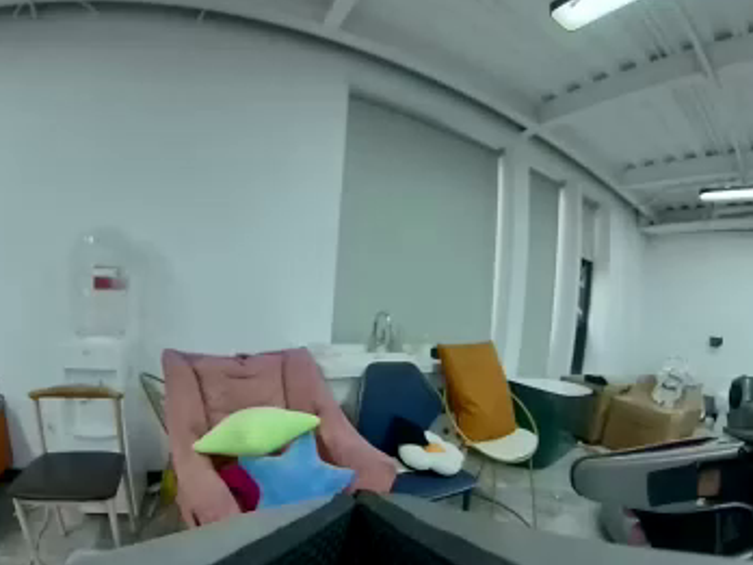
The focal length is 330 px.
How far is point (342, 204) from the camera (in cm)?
201.5
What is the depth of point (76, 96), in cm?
120.8
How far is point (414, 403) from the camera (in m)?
1.495
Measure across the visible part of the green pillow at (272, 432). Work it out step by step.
Real size ≈ 33.2 cm
Edge pixels: (208, 432), (314, 432)
Apparent size = 314 − 208 = 106 px
